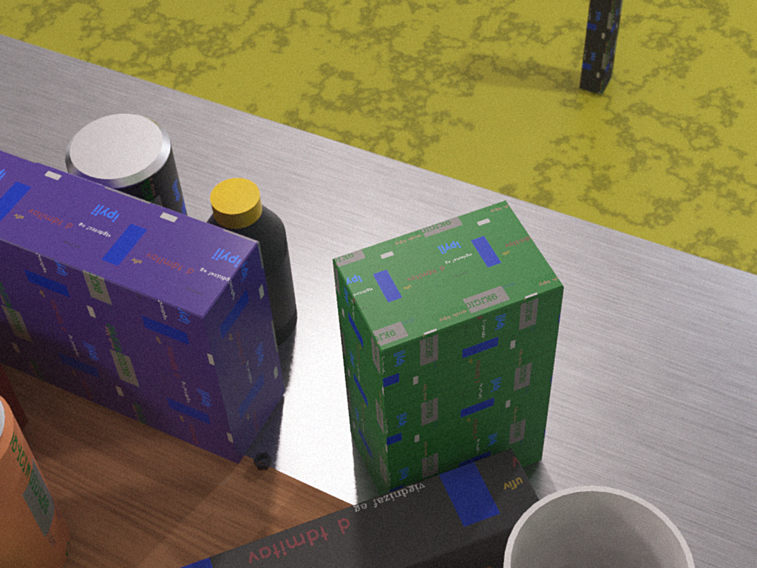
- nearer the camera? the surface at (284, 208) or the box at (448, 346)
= box at (448, 346)
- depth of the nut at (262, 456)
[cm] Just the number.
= 74.5
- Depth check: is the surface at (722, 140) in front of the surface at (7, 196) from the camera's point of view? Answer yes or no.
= no
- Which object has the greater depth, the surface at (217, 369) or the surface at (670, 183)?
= surface at (670, 183)
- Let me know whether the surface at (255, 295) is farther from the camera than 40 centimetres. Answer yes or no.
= yes
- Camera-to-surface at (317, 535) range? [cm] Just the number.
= 67.1
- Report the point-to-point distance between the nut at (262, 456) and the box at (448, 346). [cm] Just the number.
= 18.8
